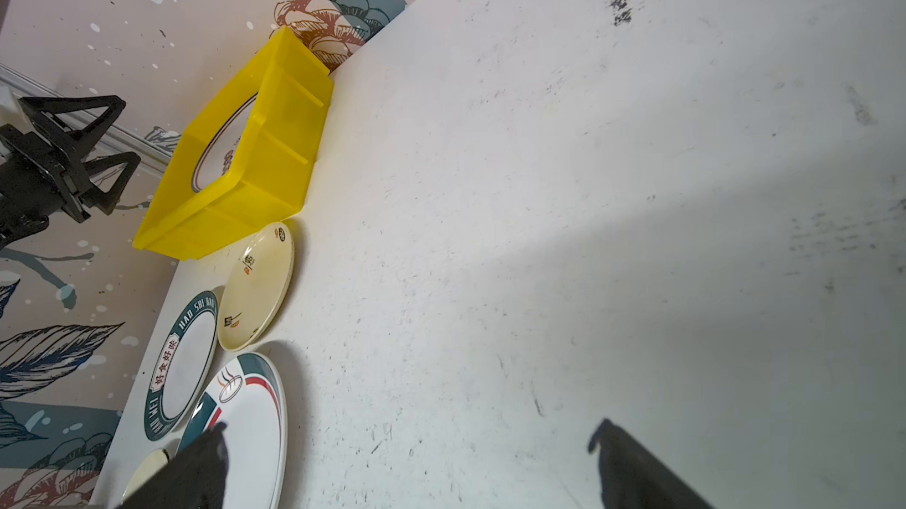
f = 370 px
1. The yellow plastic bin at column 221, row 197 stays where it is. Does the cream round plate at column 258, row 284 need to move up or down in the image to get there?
Up.
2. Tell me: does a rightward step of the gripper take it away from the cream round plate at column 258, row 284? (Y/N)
Y.
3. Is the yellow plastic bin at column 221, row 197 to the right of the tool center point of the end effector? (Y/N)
N.
